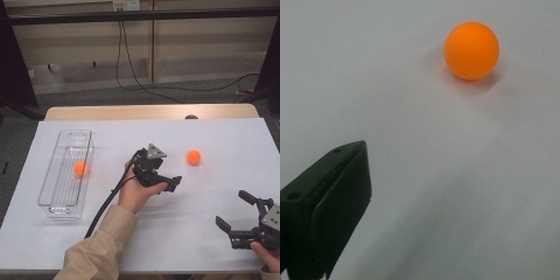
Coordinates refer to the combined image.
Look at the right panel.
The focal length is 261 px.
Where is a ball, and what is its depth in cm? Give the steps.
Position in the image: (471, 50)
Edges: (471, 22), (471, 80)
Size in the image = 80 − 22 = 58 px
True size ≈ 3.9 cm
Distance = focal length × true size / size in the image = 261 × 3.9 / 58 = 17.6 cm
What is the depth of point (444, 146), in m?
0.16
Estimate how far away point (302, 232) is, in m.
0.06
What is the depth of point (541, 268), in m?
0.13
